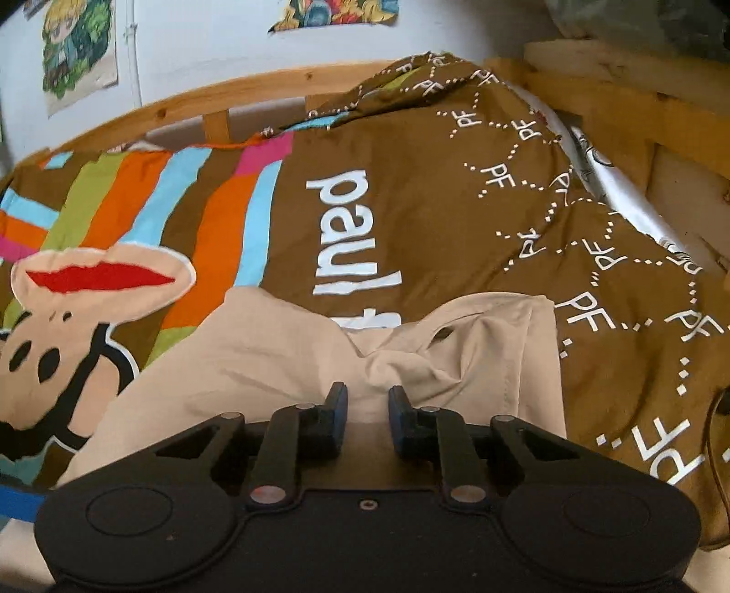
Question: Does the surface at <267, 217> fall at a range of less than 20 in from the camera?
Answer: yes

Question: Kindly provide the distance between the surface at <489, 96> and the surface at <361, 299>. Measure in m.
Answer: 0.296 m

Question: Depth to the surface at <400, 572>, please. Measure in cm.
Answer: 3.7 cm

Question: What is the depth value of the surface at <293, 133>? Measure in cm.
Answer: 48.4 cm

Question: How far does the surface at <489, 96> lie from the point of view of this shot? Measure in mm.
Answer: 325 mm

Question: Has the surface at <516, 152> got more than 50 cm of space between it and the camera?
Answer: no

